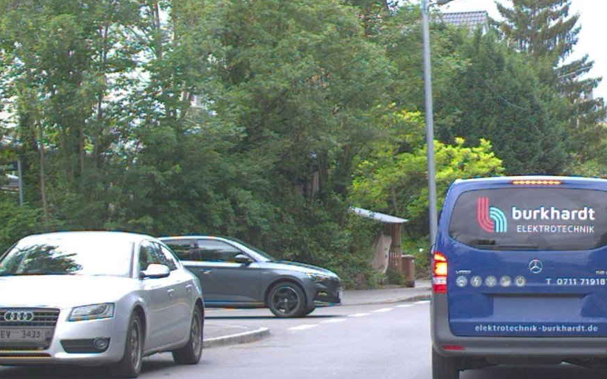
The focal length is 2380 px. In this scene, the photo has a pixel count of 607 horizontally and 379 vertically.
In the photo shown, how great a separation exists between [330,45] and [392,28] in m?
6.55

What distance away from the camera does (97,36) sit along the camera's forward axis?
49.3m

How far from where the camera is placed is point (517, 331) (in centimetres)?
1995

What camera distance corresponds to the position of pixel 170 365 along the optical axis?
24.9m

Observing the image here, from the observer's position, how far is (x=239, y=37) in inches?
2204

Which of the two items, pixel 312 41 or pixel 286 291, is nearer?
pixel 286 291

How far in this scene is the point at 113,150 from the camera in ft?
173

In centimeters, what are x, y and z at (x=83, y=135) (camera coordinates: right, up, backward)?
(-466, 114, -5079)

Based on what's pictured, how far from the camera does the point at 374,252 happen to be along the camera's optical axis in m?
63.3

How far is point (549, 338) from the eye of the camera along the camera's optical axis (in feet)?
65.3

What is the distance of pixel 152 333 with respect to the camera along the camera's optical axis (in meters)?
22.4

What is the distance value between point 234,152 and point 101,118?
3253mm

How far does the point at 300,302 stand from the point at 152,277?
18272mm

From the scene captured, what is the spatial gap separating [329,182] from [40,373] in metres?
38.0

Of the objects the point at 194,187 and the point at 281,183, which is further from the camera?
the point at 281,183

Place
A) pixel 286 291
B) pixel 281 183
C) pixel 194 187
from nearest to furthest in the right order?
pixel 286 291, pixel 194 187, pixel 281 183

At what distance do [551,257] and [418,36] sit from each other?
129 ft

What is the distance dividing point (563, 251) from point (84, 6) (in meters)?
32.9

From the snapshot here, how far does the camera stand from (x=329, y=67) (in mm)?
53514

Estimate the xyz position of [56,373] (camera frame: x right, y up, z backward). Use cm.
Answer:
(-242, -180, -2340)

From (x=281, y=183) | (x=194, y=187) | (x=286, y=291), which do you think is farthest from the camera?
(x=281, y=183)

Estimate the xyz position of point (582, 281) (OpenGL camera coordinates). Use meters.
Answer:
(2.34, -0.77, -19.89)
